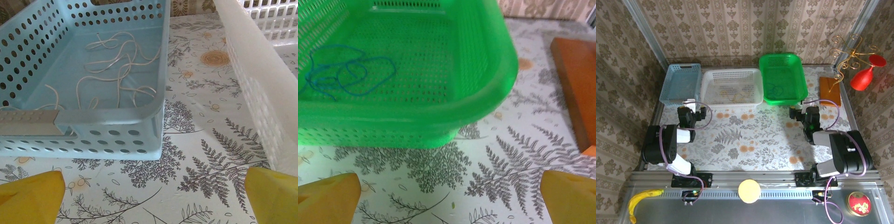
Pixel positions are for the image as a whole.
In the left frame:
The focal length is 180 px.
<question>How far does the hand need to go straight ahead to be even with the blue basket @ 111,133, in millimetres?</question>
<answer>41</answer>
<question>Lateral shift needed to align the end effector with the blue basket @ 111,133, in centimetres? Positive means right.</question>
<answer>-3</answer>
